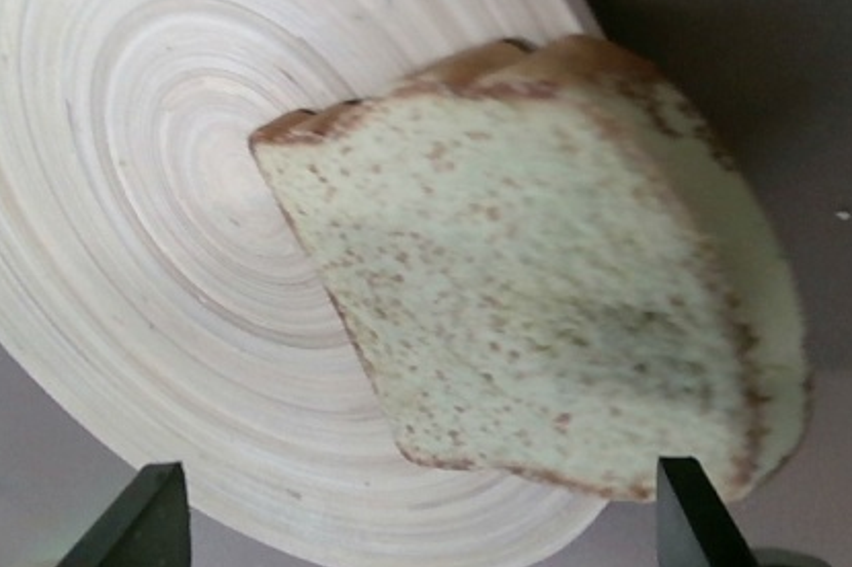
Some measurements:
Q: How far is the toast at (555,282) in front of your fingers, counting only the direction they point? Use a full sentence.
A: The along-axis distance from the fingertips to the toast at (555,282) works out to 0.014 metres.
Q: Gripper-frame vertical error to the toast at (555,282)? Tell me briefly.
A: Move the gripper 0.037 metres up.
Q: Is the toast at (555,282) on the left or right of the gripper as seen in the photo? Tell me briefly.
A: Measured against the claw, the toast at (555,282) lies right.
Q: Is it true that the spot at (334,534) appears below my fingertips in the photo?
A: Yes.
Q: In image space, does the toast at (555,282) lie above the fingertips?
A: Yes.
